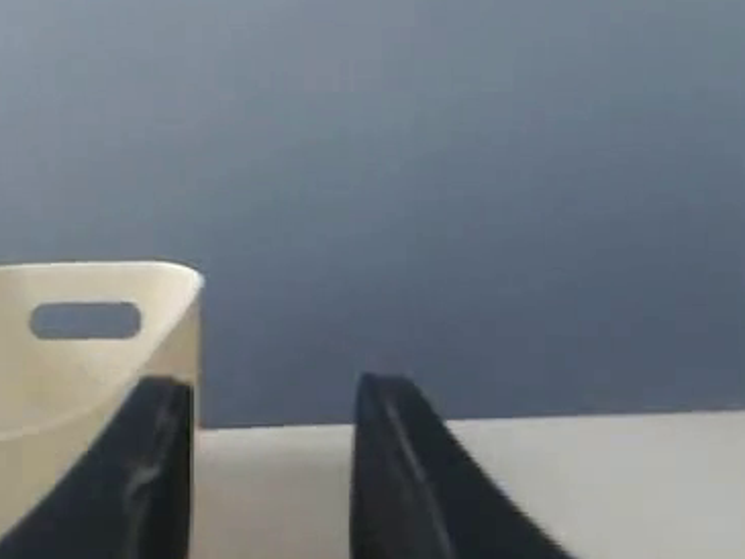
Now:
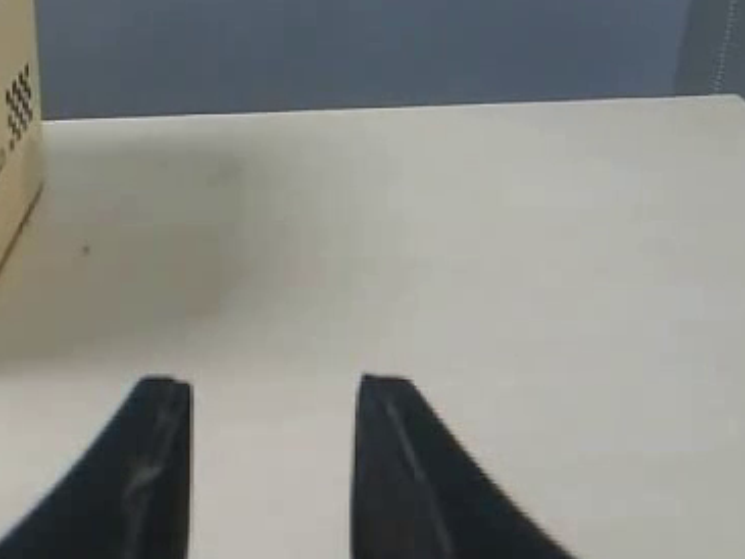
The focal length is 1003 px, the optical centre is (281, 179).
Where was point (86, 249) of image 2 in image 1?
out of view
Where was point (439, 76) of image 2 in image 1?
[593, 383]
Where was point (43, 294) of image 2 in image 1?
out of view
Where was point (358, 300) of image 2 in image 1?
out of view
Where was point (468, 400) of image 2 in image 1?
out of view
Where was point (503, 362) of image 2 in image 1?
out of view
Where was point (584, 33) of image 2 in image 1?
out of view
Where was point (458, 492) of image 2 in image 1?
on the gripper
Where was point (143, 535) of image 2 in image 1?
on the gripper
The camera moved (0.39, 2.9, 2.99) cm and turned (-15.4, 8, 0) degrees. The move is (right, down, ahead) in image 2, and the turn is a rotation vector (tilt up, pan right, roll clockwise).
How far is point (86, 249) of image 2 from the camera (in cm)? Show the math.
Match in image 1: out of view, so can't triangulate
Estimated depth ≈ 55.8 cm
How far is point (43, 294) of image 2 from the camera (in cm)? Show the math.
Match in image 1: out of view, so can't triangulate
Estimated depth ≈ 51.8 cm
